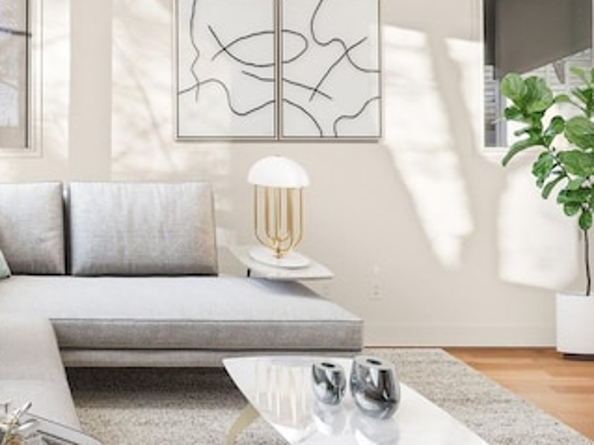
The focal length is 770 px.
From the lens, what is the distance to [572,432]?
2.98 meters

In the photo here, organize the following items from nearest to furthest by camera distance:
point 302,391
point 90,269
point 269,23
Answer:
point 302,391
point 90,269
point 269,23

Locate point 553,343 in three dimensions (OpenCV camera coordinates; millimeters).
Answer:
(1515, 716, 4674)

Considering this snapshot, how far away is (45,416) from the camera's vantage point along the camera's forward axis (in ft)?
5.65

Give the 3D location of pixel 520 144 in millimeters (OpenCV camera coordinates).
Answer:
(1199, -424, 4224)

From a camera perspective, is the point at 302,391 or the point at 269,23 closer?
the point at 302,391

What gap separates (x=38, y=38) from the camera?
4361mm

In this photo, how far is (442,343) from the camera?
4602 millimetres

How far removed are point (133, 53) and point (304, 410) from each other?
2.91 metres

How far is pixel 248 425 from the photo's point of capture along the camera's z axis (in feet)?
8.92

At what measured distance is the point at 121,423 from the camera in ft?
9.55

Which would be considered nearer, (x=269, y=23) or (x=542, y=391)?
(x=542, y=391)

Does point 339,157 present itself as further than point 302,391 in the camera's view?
Yes

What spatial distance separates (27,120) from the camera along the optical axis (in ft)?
15.4

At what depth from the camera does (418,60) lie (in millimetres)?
4571

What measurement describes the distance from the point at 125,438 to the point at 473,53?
3.06m

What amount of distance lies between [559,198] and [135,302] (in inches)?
94.3

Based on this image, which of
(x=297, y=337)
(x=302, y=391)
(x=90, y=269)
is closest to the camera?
(x=302, y=391)

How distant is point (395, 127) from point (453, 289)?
1.02 m

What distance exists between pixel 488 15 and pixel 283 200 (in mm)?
1715

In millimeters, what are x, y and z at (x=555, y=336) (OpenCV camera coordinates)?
(1519, 669, 4654)

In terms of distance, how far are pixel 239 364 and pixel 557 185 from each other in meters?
2.77

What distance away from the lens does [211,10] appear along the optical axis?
443cm
